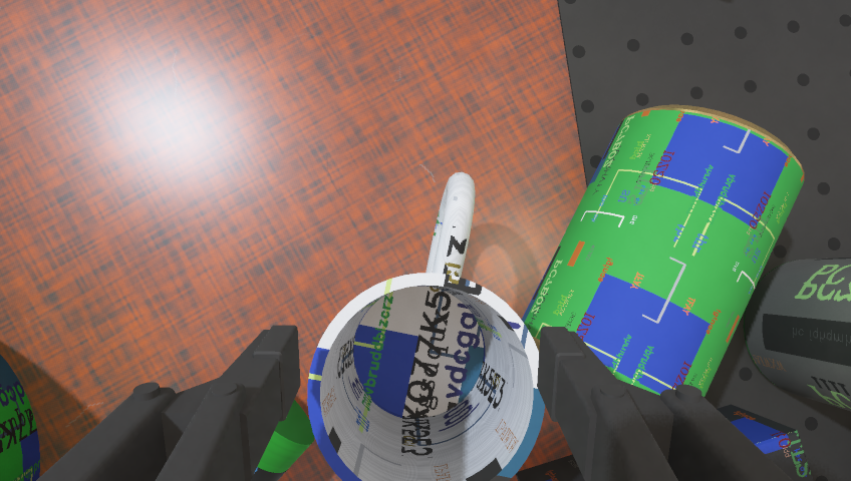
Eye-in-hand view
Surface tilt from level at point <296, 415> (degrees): 90
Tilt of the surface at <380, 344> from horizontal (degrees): 0
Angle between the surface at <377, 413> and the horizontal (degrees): 88
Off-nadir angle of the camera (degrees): 5
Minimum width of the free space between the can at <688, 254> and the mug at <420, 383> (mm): 5
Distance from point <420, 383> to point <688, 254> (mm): 129
